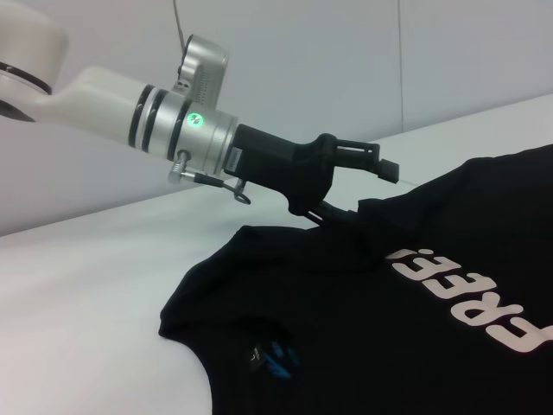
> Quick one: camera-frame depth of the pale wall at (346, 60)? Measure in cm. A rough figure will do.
87
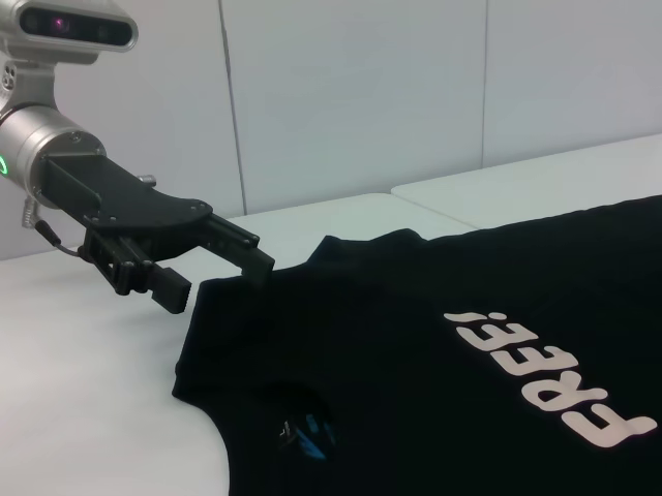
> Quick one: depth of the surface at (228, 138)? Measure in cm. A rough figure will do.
78
